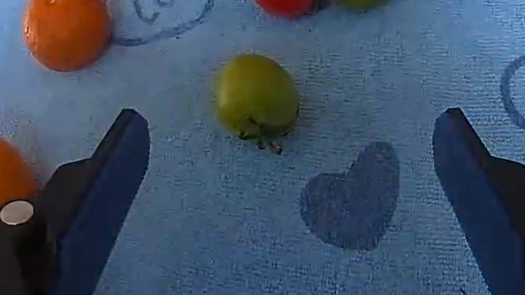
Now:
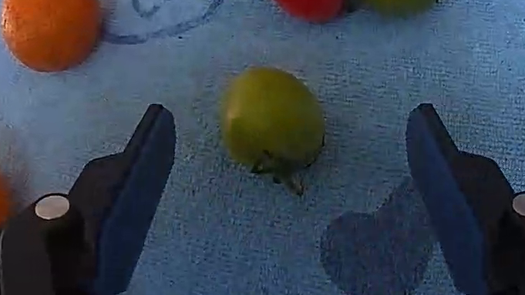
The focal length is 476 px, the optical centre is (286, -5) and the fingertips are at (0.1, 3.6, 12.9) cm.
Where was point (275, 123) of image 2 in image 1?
[257, 101]
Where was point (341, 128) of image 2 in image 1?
[315, 103]
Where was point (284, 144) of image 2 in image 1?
[265, 117]
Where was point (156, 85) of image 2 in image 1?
[157, 79]
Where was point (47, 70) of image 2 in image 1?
[65, 70]
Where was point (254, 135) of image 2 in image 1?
[241, 112]
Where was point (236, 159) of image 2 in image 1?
[227, 132]
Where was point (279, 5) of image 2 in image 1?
[260, 6]
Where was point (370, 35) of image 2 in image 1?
[337, 26]
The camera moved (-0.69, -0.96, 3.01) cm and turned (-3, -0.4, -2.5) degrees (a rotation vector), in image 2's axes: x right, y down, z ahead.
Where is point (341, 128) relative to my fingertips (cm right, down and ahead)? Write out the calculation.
In image 1: (315, 103)
Lens distortion: small
Without the rotation = (315, 103) rotated by (3, 0.4, 2.5) degrees = (314, 78)
Shift in y = 78 - 128 = -50 px
Pixels from centre = 78 - (-5) = 83 px
Depth = (focal length * move down - pixels from centre * move ahead) / shift = (476 * (-0.96) - 83 * 3.01) / (-50) = (-456.96 - 249.83) / (-50) = -706.79 / (-50) = 14.1 cm
Right of the camera ≈ 1.7 cm
Down from the camera ≈ 4.1 cm
From the fingertips = (right, down, depth) - fingertips = (1.7, 4.1, 14.1) - (0.1, 3.6, 12.9) = (1.6, 0.5, 1.2) cm
Between the fingers? maybe
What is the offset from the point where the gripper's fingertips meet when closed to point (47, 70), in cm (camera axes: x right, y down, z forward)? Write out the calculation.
In image 1: (65, 70)
Lens distortion: noticeable, but triangulation still works here
Without the rotation = (65, 70) rotated by (3, 0.4, 2.5) degrees = (68, 35)
Shift in y = 35 - 70 = -35 px
Pixels from centre = 35 - (-5) = 40 px
Depth = (focal length * move down - pixels from centre * move ahead) / shift = (476 * (-0.96) - 40 * 3.01) / (-35) = (-456.96 - 120.4) / (-35) = -577.36 / (-35) = 16.5 cm
Right of the camera ≈ -9.2 cm
Down from the camera ≈ 2.9 cm
From the fingertips = (right, down, depth) - fingertips = (-9.2, 2.9, 16.5) - (0.1, 3.6, 12.9) = (-9.3, -0.7, 3.6) cm
Between the fingers? no
